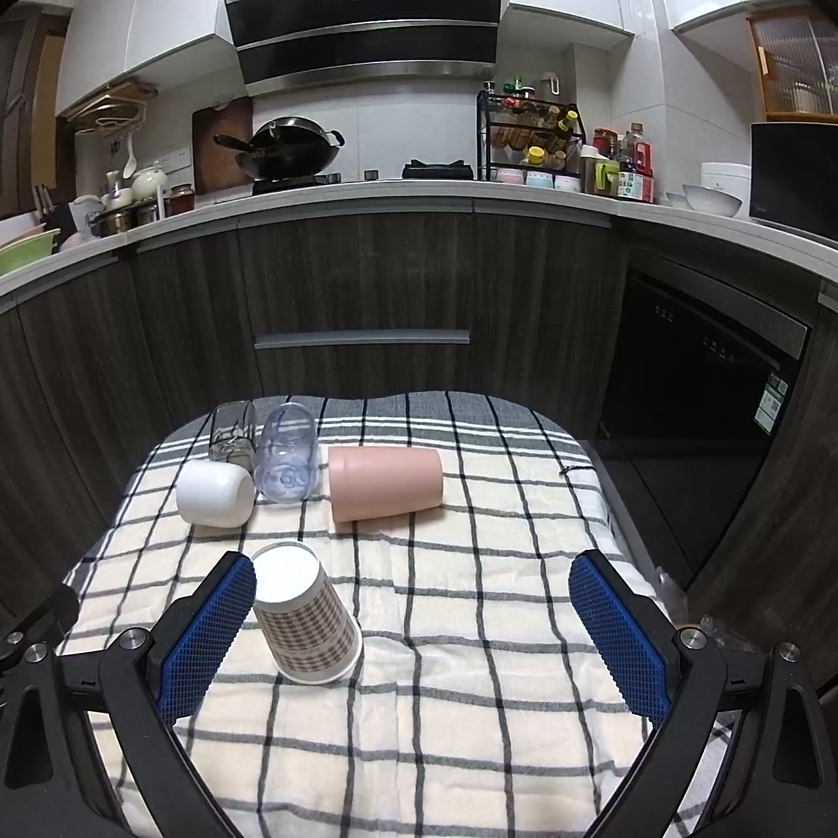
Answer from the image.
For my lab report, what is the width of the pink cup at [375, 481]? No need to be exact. 6 centimeters
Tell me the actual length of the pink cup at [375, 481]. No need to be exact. 10 centimeters
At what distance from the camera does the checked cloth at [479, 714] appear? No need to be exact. 22 centimeters
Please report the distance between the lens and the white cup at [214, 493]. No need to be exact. 34 centimeters
